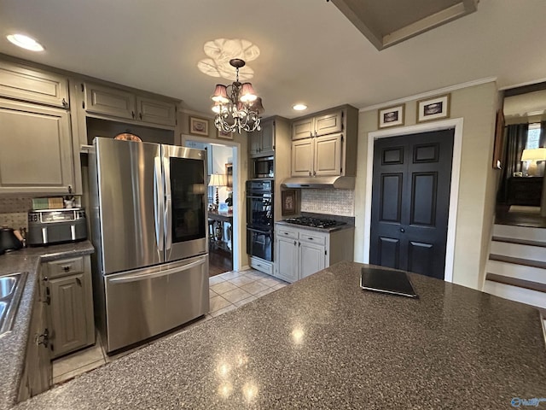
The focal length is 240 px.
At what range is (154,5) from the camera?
134cm

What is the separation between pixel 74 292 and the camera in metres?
1.93

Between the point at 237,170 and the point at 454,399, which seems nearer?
the point at 454,399

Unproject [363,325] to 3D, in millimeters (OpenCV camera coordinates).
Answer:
(345, 462, 930)

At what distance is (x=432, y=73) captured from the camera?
2.16 metres

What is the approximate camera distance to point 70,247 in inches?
79.0

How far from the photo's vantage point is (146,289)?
2104 mm

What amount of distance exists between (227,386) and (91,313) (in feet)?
6.57

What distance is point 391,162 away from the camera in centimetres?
298

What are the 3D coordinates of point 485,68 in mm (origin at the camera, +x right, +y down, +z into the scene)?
(1799, -1155, 2061)

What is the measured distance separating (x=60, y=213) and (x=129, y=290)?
3.01 ft

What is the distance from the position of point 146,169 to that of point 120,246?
654 mm

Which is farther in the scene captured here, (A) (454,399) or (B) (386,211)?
(B) (386,211)

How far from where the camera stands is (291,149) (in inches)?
145

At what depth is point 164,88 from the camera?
2461mm

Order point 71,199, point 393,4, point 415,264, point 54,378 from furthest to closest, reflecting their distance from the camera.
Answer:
point 415,264 > point 71,199 > point 54,378 > point 393,4

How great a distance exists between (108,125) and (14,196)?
3.41 feet

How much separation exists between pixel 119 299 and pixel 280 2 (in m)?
2.37

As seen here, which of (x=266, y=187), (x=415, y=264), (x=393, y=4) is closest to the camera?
(x=393, y=4)

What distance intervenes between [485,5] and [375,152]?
5.95ft

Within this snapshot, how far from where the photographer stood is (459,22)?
4.83ft

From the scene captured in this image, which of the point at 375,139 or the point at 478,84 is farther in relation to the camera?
the point at 375,139

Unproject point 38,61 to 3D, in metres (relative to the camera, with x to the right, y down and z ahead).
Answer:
(-1.87, -1.14, 1.94)
